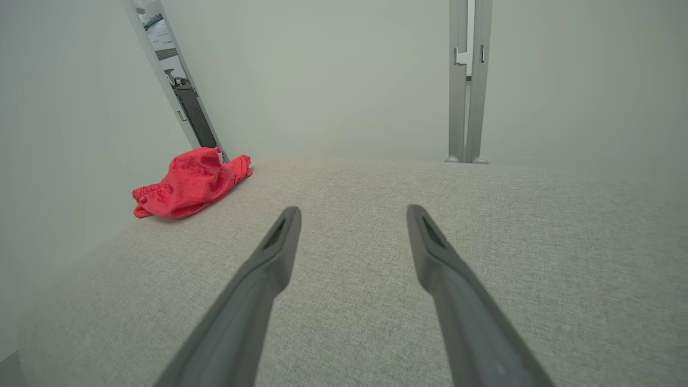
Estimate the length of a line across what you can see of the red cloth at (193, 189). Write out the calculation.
Actual size ~ 9.6 cm
Opposite edges: (174, 158), (205, 207)
Apparent size = sqrt((205 - 174)**2 + (207 - 158)**2) = 58 px
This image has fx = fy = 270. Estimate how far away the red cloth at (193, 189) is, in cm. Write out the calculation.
Depth = focal length * actual size / apparent size = 270 * 9.6 / 58 = 44.7 cm
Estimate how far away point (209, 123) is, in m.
1.138
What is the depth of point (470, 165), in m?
0.397
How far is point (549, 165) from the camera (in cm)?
60.1
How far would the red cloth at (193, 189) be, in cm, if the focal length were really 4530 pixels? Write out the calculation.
Depth = focal length * actual size / apparent size = 4530 * 9.6 / 58 = 749.8 cm
